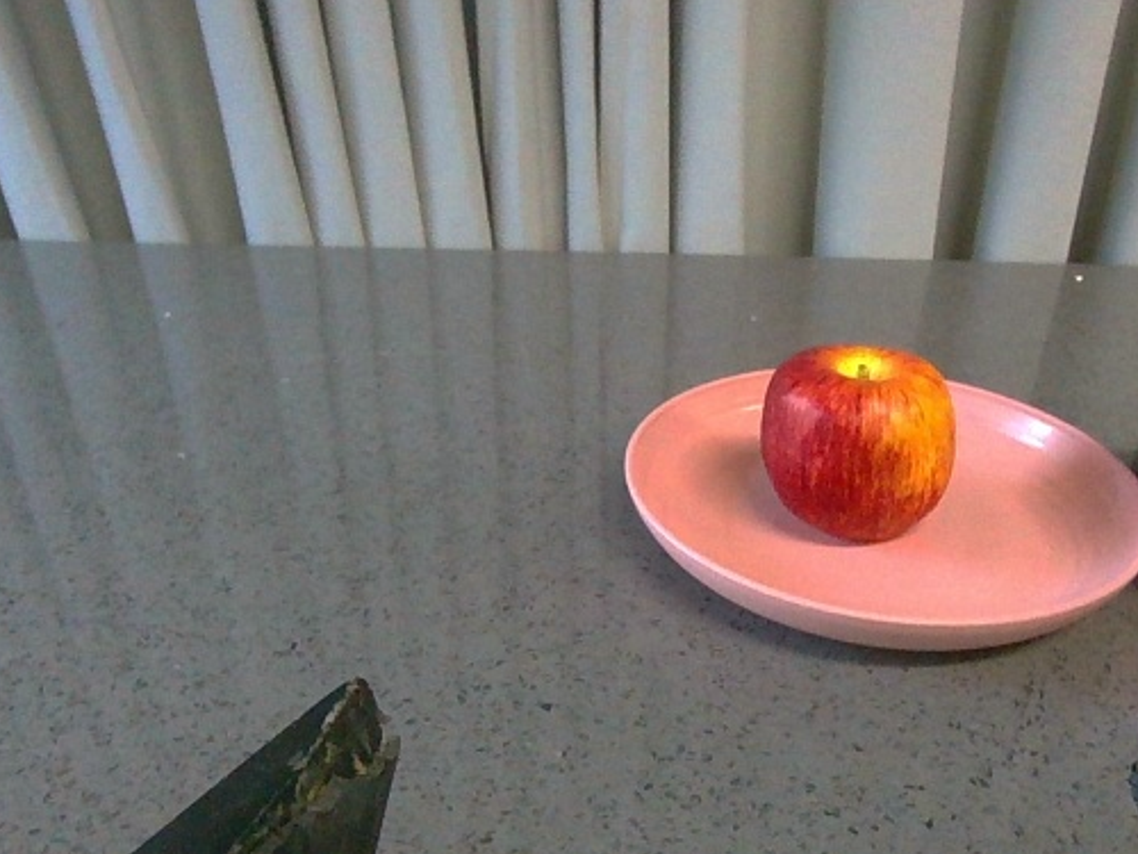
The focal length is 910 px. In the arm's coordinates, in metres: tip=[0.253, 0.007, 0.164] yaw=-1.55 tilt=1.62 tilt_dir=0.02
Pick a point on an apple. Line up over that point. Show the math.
Apple: pixel (859, 445)
Where the gripper would land: below the image
Error right in the image ≈ 0.061 m
Error up in the image ≈ 0.203 m
Image right, in the arm's axes = (cos(yaw), sin(yaw)) = (cos(-1.55), sin(-1.55)) = (0.021, -1.000)
Image up, in the arm's axes = (-sin(yaw), cos(yaw)) = (1.000, 0.021)
Move = error right · image right + error up · image up = 0.061 · (0.021, -1.000) + 0.203 · (1.000, 0.021) = (0.204, -0.057) m
New position = tip + move = (0.253, 0.007) + (0.204, -0.057) = (0.457, -0.050) m
Distance to move = √(0.204² + (-0.057)²) = 0.212 m
Lined up before the move (within 0.02 m)? 0.212 ≥ 0.02, so no
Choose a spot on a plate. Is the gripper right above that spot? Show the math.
Plate: pixel (1007, 559)
Where the gripper would land: below the image
Error right in the image ≈ 0.122 m
Error up in the image ≈ 0.205 m
Image right, in the arm's axes = (cos(yaw), sin(yaw)) = (cos(-1.55), sin(-1.55)) = (0.021, -1.000)
Image up, in the arm's axes = (-sin(yaw), cos(yaw)) = (1.000, 0.021)
Move = error right · image right + error up · image up = 0.122 · (0.021, -1.000) + 0.205 · (1.000, 0.021) = (0.208, -0.118) m
New position = tip + move = (0.253, 0.007) + (0.208, -0.118) = (0.461, -0.111) m
Distance to move = √(0.208² + (-0.118)²) = 0.239 m
Lined up (within 0.02 m)? 0.239 ≥ 0.02, so no
